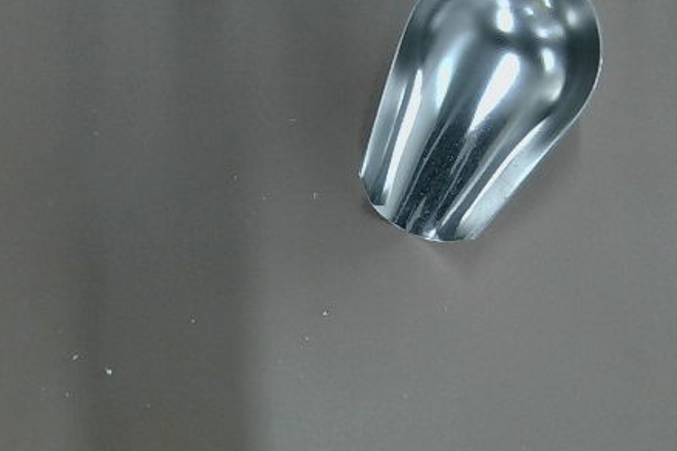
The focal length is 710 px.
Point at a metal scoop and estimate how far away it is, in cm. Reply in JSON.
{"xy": [493, 71], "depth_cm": 36.3}
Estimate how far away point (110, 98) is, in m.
0.383
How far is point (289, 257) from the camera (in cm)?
38.5
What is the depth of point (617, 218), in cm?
39.1
